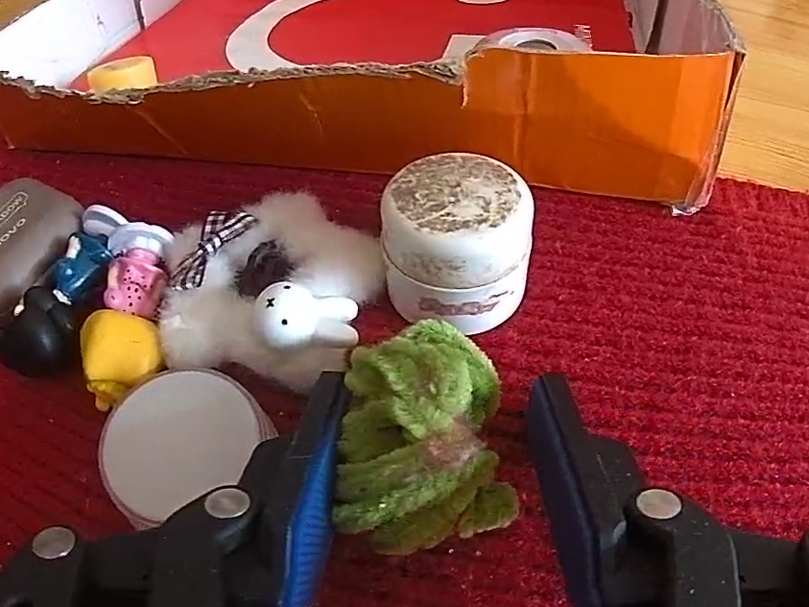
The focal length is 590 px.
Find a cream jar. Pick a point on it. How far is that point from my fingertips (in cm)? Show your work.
Where the fingertips would meet: pixel (442, 406), depth ≈ 12.9 cm
Cream jar: pixel (455, 242), depth ≈ 12.0 cm
Forward = object depth − fingertip depth = 12.0 − 12.9 = -0.9 cm
Right of the fingertips ≈ 0.2 cm
Down from the fingertips ≈ -3.7 cm
Straight-line distance = √(forward² + right² + down²) = √((-0.9)² + 0.2² + (-3.7)²) = 3.8 cm
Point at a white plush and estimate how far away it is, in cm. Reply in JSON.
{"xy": [290, 290], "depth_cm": 12.3}
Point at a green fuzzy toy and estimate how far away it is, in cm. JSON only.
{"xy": [419, 444], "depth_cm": 9.7}
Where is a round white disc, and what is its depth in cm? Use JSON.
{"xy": [184, 444], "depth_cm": 10.7}
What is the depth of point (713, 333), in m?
0.137
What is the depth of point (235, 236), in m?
0.146
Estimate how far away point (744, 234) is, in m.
0.161
